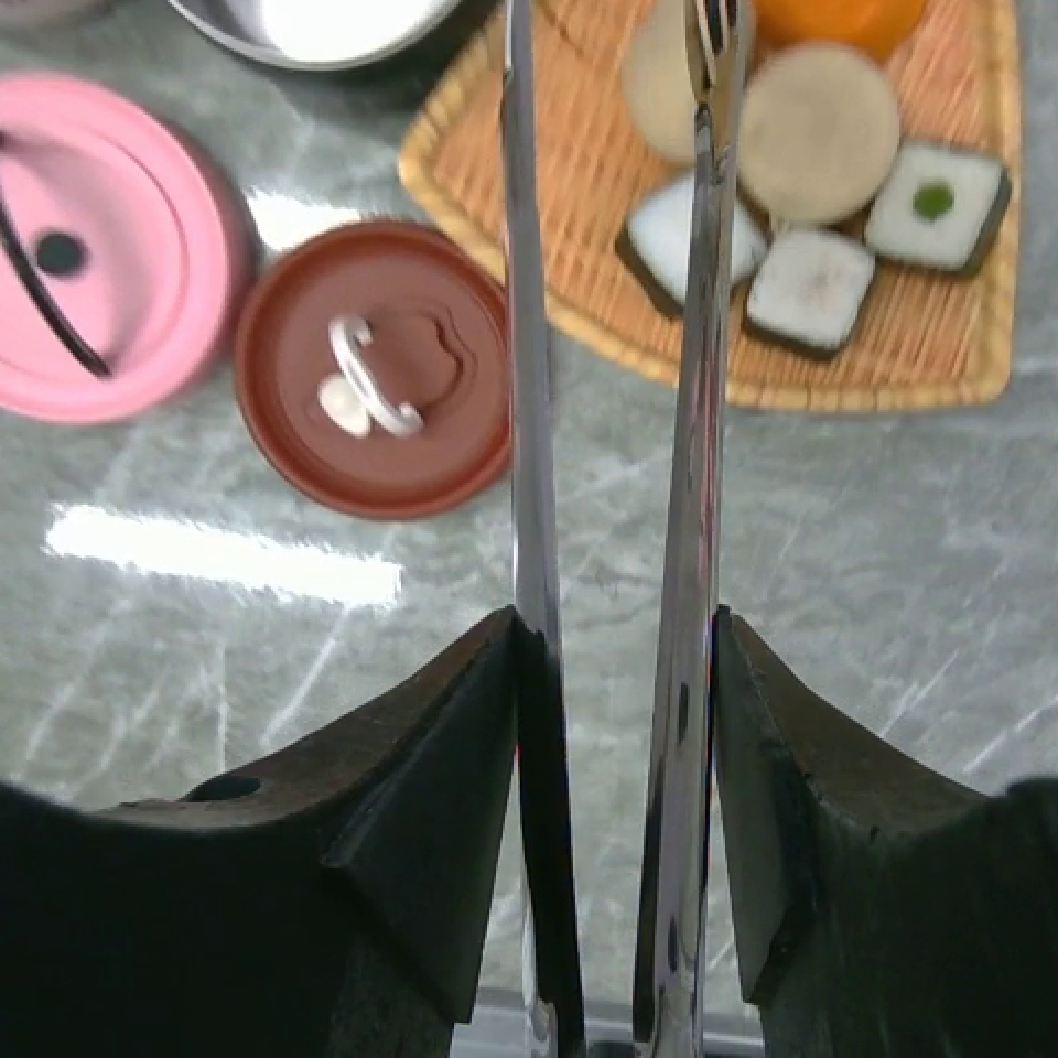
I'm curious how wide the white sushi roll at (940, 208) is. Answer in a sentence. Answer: Side to side, the width of the white sushi roll at (940, 208) is about 4.2 centimetres.
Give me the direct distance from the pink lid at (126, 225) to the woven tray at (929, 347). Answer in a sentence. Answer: The segment joining the pink lid at (126, 225) and the woven tray at (929, 347) has a length of 30.0 centimetres.
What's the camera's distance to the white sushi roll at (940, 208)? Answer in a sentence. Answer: From the viewpoint of this photo, the white sushi roll at (940, 208) is 30.5 centimetres away.
